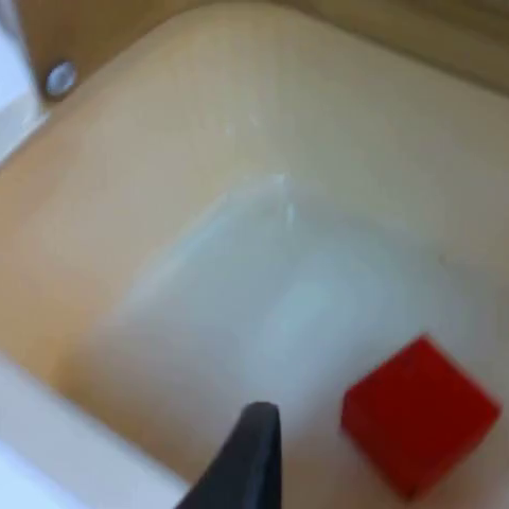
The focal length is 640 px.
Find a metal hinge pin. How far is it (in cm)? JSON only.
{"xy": [62, 77], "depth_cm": 26.9}
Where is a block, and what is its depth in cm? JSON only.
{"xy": [419, 414], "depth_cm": 27.7}
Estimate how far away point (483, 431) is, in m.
0.275
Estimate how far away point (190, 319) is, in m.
0.357
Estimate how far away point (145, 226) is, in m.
0.358
